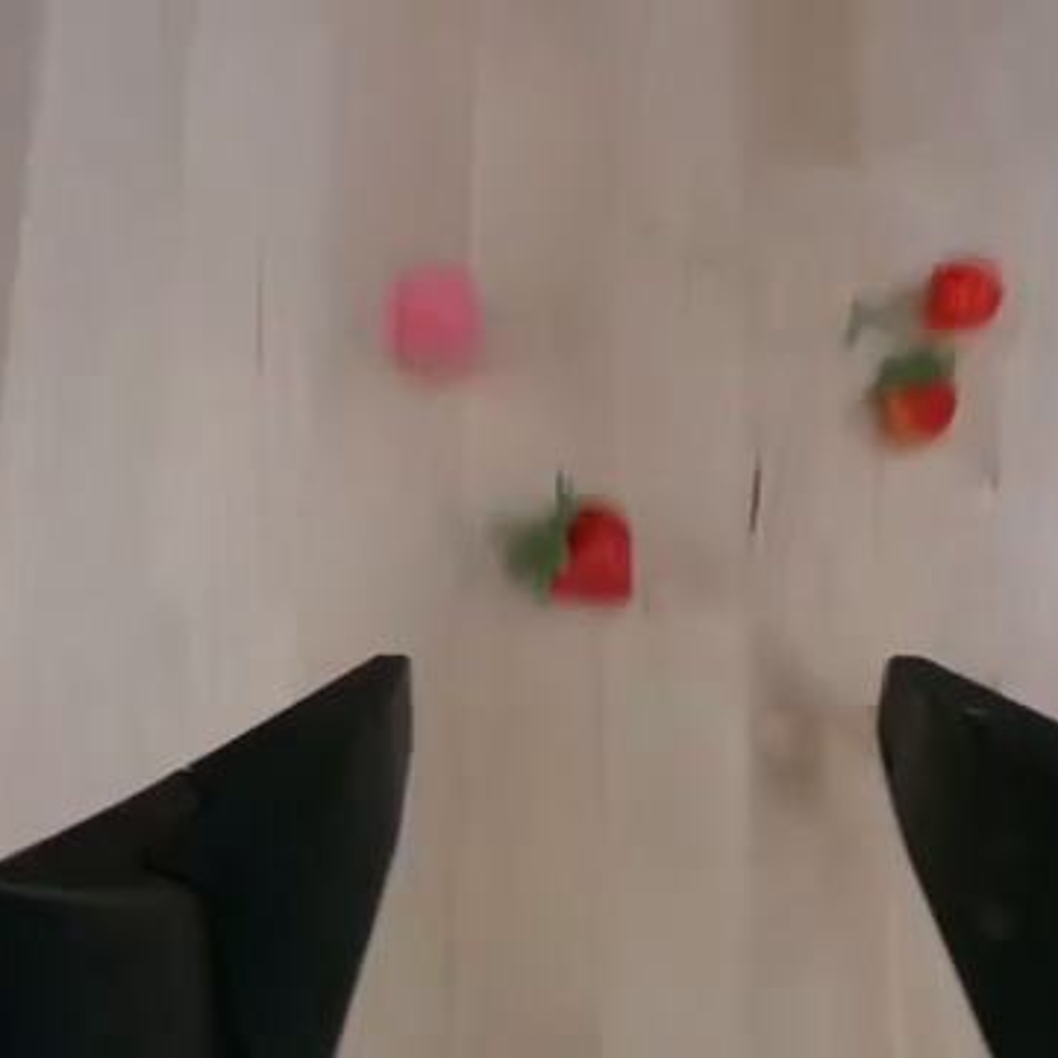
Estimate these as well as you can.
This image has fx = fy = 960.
Tell me the distance from the viewpoint to the strawberry at (568, 548). (Unit: inches) A rough figure will do. -> 11
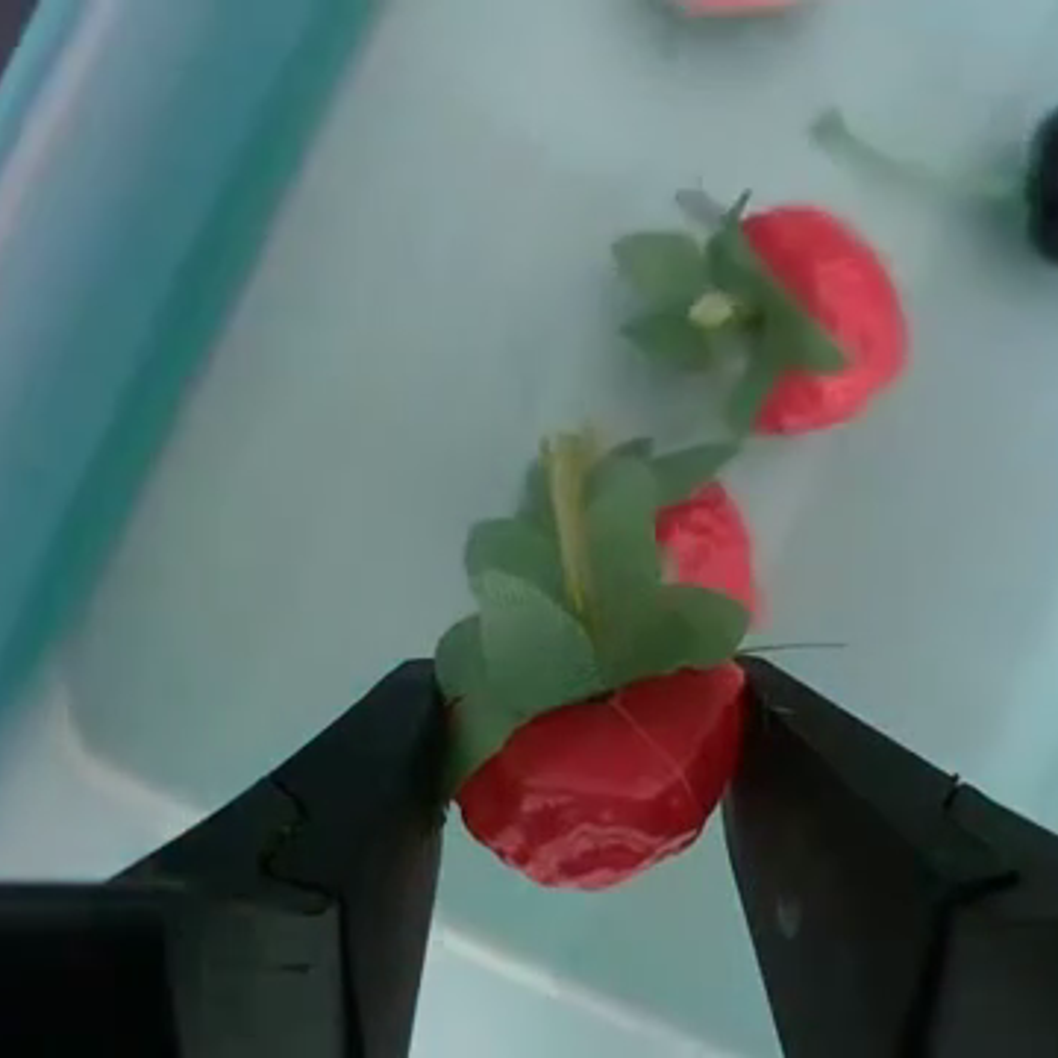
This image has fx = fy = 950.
Tell me the distance from the viewpoint to the green-topped strawberry at (592, 677). (Unit: inches) A rough figure will do. -> 3
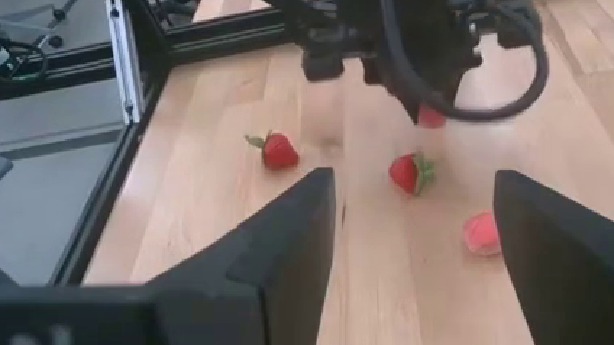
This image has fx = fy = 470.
Tell me the distance from the viewpoint to the strawberry at (410, 170). (Unit: inches) A rough figure will do. -> 15
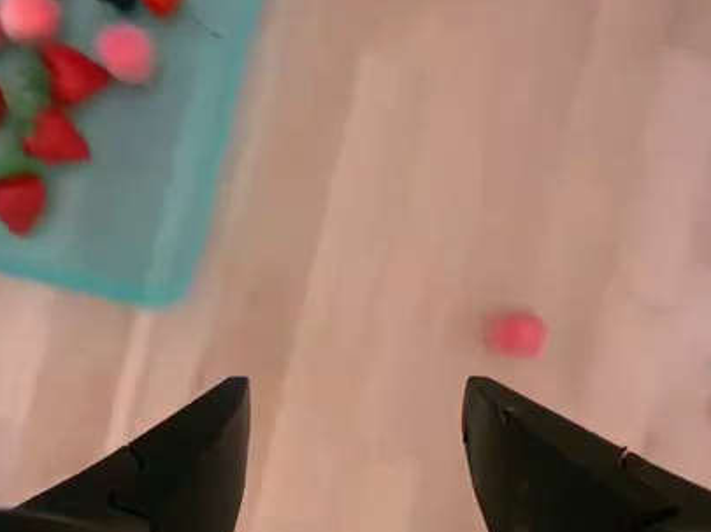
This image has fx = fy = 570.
Tell me the distance from the viewpoint to the red strawberry at (79, 76). (Unit: inches) A rough figure will do. -> 12
